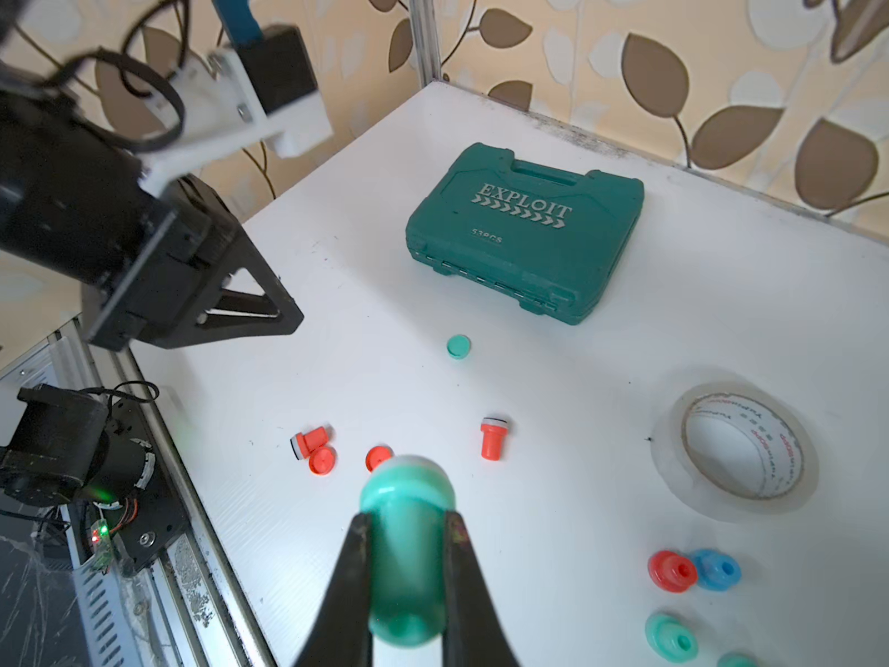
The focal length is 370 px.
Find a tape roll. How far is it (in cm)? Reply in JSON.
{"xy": [733, 448], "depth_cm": 33.1}
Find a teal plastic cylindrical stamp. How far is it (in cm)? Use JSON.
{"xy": [406, 496], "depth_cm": 9.5}
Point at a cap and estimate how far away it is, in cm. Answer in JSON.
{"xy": [321, 459], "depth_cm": 39.7}
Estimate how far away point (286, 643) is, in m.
0.324
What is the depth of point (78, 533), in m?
0.403
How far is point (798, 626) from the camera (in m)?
0.271
